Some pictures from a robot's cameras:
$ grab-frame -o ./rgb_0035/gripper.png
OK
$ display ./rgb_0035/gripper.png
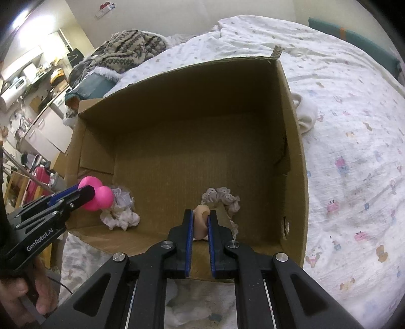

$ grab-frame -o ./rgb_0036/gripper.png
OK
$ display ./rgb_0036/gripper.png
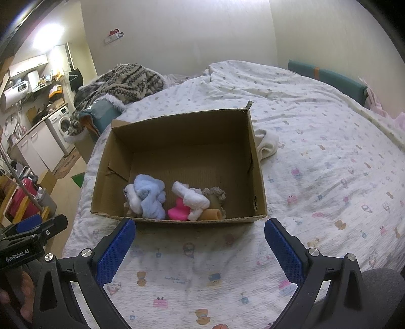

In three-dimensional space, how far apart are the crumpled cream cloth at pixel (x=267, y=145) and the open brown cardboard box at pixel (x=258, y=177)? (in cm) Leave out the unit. 15.5
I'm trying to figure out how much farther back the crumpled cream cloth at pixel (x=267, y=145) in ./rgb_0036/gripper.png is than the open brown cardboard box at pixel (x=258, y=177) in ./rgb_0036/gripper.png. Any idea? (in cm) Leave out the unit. 11.9
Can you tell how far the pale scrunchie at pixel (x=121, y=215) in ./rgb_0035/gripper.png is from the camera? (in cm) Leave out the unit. 20.7
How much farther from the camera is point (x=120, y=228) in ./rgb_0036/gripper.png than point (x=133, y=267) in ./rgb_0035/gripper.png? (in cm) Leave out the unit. 2.7
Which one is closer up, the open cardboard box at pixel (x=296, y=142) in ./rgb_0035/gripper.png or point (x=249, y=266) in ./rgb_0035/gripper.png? point (x=249, y=266) in ./rgb_0035/gripper.png
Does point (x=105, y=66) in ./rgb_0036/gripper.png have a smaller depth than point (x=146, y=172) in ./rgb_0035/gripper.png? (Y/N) N.
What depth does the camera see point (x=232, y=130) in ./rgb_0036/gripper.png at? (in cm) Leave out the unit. 30.1
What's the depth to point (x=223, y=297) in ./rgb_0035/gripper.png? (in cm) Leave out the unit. 13.9
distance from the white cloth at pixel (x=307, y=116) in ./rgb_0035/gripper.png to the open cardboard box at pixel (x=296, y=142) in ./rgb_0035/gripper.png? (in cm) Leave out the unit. 13.7
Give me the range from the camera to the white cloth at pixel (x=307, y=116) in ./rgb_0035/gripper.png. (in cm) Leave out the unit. 17.8
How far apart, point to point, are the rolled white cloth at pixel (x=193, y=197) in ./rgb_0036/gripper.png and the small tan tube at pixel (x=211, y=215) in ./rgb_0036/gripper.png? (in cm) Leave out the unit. 4.1
